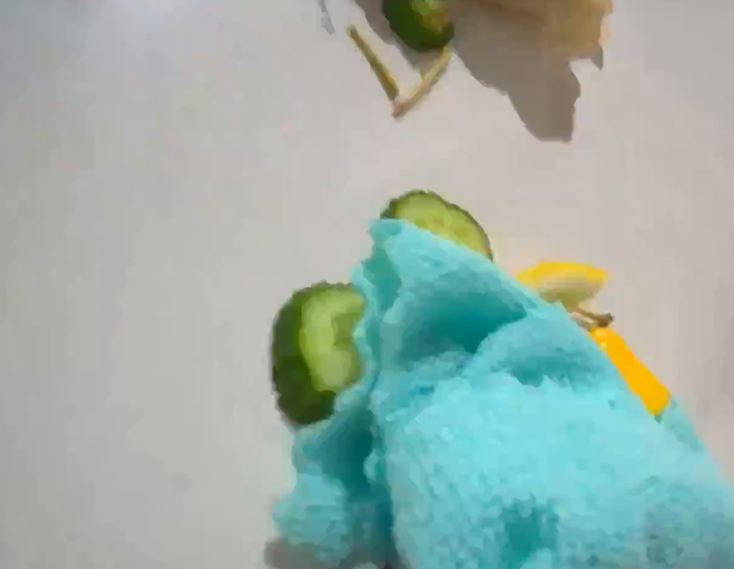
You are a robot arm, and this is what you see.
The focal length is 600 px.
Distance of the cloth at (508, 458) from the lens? 8.3 centimetres
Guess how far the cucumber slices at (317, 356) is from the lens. 10.6 centimetres
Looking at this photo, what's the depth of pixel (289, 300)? 11.4 centimetres
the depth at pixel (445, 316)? 10.3 centimetres
